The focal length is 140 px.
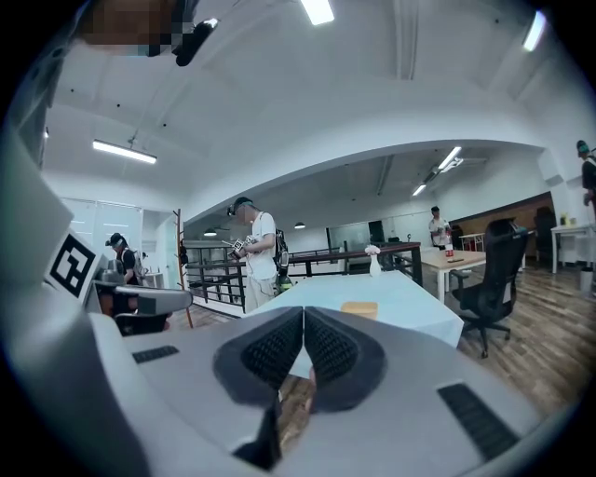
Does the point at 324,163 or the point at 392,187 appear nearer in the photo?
the point at 324,163

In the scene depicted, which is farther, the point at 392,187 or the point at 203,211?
the point at 392,187

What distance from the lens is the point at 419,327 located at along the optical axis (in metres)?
0.371

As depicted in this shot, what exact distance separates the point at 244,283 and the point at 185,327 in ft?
4.092

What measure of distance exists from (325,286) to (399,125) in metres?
2.075

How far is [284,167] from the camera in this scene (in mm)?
1857

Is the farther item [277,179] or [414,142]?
[277,179]

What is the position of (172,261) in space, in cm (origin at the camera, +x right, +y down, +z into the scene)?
(-338.8, 61.0, 284.7)

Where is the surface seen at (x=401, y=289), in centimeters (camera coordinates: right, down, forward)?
(62.0, 32.6, 75.8)

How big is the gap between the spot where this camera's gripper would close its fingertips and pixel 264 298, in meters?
1.322

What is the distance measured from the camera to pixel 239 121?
7.118 feet

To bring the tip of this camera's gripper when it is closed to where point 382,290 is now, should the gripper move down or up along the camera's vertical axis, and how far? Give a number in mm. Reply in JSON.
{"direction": "down", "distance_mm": 292}

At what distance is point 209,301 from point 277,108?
13.680ft

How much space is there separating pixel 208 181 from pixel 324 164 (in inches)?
102.42

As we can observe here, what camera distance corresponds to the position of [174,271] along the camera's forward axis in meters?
2.824

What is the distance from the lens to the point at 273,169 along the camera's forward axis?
1.934 metres

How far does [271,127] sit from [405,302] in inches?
112.69

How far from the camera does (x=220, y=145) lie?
257.3 centimetres

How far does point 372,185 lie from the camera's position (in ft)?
16.320

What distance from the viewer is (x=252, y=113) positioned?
2057 millimetres

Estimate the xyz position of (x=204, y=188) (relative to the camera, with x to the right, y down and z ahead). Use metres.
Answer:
(-2.240, -1.109, 2.703)

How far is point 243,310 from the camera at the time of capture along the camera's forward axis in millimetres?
2161

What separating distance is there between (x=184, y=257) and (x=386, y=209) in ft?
19.589

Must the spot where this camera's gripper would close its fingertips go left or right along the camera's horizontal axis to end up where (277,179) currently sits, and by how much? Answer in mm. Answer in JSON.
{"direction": "left", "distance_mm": 378}

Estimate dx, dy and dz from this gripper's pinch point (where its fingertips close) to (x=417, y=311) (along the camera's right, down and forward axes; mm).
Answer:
(501, 268, 365)

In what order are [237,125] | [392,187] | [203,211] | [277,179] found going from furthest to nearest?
[392,187], [203,211], [237,125], [277,179]

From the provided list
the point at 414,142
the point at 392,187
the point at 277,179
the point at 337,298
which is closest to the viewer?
the point at 337,298
